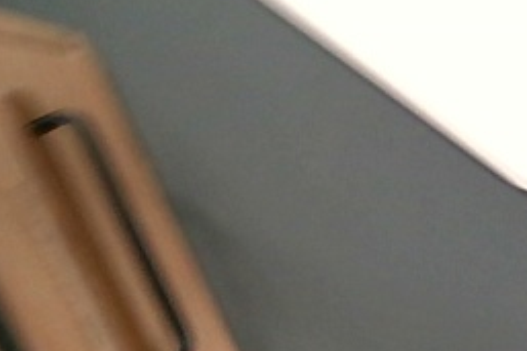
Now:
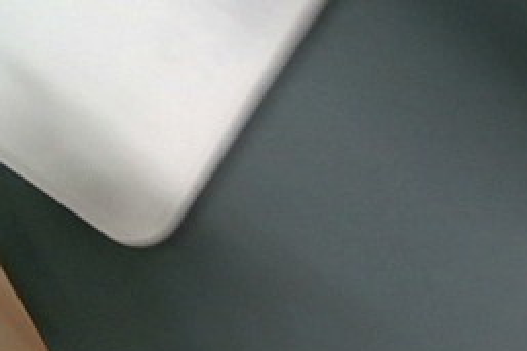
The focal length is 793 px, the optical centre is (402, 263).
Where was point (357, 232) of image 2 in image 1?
out of view
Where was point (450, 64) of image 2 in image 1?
out of view
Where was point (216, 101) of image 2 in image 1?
out of view
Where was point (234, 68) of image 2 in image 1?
out of view
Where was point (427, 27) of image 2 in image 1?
out of view
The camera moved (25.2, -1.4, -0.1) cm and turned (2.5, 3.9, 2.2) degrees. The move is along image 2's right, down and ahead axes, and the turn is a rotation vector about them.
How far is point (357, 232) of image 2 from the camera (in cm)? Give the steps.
Same point in image 1: out of view, so can't triangulate
Depth ≈ 56.3 cm
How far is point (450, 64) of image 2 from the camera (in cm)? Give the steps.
Same point in image 1: out of view, so can't triangulate
Depth ≈ 54.5 cm
